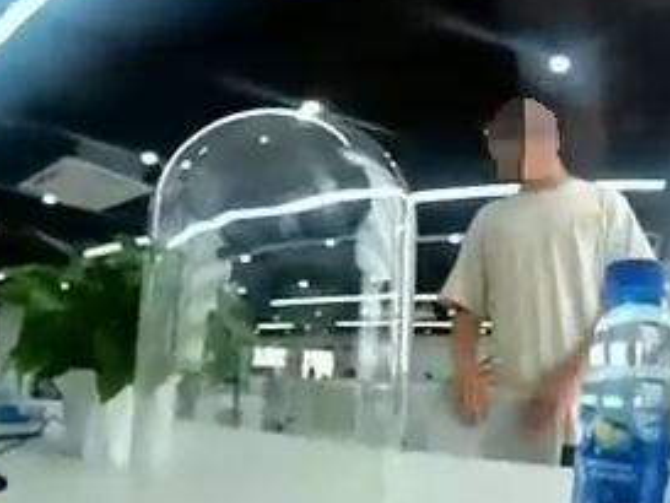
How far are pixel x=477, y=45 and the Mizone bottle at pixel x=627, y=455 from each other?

approx 124.5 inches

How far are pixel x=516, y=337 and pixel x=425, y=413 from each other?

approx 11.2 inches

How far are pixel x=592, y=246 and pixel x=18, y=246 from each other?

approx 204.9 inches

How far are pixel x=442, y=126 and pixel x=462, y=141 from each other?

approx 9.3 inches

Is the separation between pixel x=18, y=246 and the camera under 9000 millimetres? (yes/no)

Yes.

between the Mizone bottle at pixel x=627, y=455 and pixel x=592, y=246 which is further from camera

Pixel x=592, y=246, I'd say.

